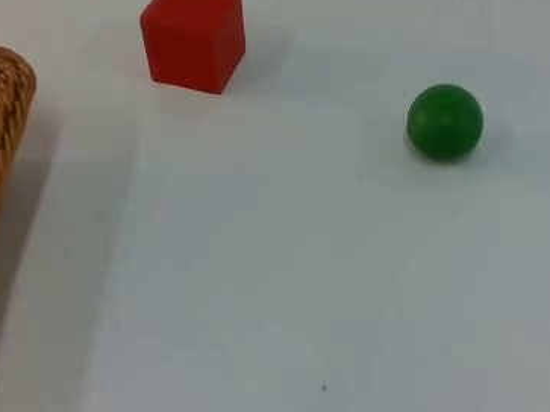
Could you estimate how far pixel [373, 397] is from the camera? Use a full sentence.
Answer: Looking through the camera, pixel [373, 397] is about 0.431 m away.
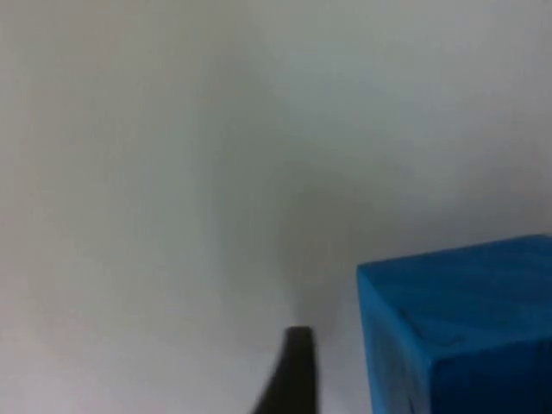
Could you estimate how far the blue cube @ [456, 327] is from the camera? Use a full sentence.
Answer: Looking through the camera, the blue cube @ [456, 327] is about 0.095 m away.
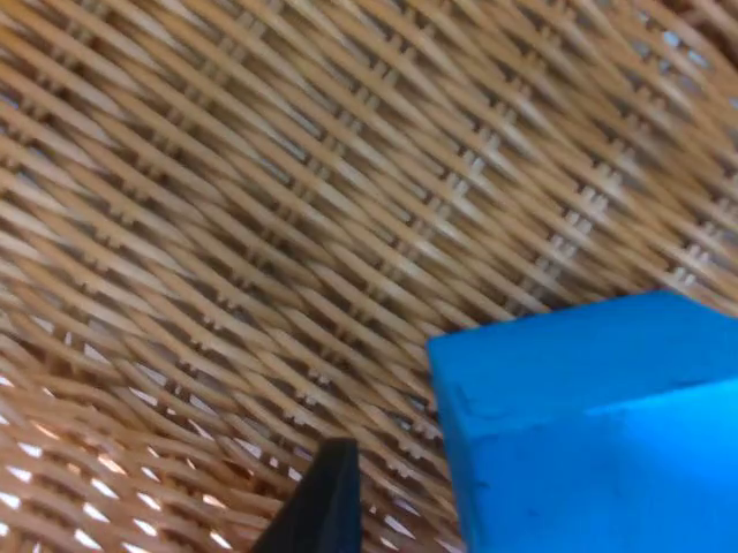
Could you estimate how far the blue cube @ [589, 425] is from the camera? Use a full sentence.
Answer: Looking through the camera, the blue cube @ [589, 425] is about 0.095 m away.
